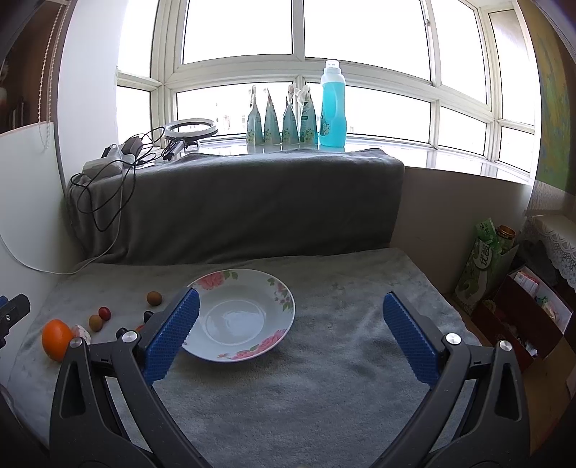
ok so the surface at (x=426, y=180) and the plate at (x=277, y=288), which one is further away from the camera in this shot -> The surface at (x=426, y=180)
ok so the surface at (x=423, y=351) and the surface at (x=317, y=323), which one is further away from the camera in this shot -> The surface at (x=317, y=323)
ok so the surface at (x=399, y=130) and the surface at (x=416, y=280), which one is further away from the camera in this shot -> The surface at (x=399, y=130)
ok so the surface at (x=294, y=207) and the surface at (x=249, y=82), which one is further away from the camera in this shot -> The surface at (x=249, y=82)
